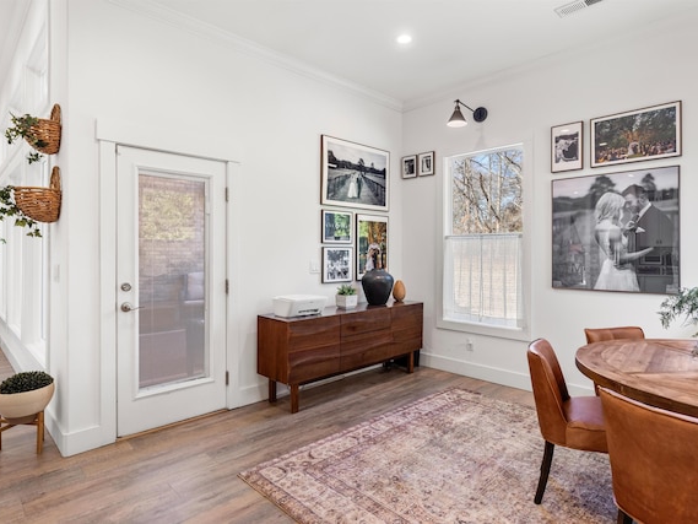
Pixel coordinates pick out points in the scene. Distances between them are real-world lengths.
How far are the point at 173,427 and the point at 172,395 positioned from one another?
24 centimetres

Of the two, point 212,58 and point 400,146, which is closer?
point 212,58

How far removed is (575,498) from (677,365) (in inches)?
35.1

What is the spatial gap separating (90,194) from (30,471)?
5.76 feet

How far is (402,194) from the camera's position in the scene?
200 inches

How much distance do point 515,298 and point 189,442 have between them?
3.20 m

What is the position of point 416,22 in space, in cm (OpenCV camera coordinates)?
(54, -192, 325)

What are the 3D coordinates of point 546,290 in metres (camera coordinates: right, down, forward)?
(1.89, 0.27, 3.86)

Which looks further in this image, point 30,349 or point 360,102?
point 360,102

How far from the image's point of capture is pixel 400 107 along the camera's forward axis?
502 cm

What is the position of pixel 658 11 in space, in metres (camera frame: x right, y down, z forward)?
(2.35, -1.90, 3.05)

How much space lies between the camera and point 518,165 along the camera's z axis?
4156 mm

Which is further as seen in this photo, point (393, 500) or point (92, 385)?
point (92, 385)

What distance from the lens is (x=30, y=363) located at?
12.3 ft

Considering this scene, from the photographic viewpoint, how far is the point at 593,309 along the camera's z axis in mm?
3572

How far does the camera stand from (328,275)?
4.29 meters

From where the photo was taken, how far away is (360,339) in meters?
3.88

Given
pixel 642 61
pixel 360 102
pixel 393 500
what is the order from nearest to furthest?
pixel 393 500 < pixel 642 61 < pixel 360 102

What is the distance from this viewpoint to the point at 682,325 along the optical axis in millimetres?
3094

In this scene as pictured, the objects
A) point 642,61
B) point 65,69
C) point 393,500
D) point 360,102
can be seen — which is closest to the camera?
point 393,500

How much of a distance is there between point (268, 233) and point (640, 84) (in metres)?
3.40

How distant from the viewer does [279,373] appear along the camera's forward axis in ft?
11.2

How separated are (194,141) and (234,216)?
67cm
